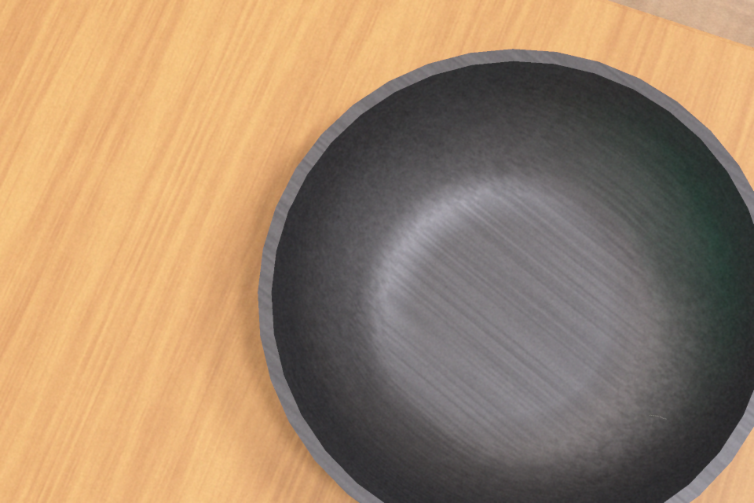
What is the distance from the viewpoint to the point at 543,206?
1.022 ft

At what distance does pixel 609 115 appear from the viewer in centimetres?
29.8

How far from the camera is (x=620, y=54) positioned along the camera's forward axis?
32.5cm

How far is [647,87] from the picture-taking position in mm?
290

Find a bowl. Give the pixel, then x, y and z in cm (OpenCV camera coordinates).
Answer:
(514,289), at (3.3, 0.9, 30.7)

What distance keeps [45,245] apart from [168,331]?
3.9 cm

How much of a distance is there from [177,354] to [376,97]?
79 millimetres

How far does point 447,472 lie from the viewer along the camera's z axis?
289 mm

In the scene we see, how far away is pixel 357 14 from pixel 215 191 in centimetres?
5.9

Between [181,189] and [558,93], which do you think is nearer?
[558,93]

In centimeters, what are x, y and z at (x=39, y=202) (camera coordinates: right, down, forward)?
(-8.4, -1.2, 32.2)

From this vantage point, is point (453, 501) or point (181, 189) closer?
point (453, 501)

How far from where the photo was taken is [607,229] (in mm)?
308

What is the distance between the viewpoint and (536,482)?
28.8 centimetres

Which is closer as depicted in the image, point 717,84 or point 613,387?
point 613,387

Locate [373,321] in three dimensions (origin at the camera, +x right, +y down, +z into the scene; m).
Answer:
(-0.001, 0.017, 0.305)

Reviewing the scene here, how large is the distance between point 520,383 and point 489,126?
0.200 ft

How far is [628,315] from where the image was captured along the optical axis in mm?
304
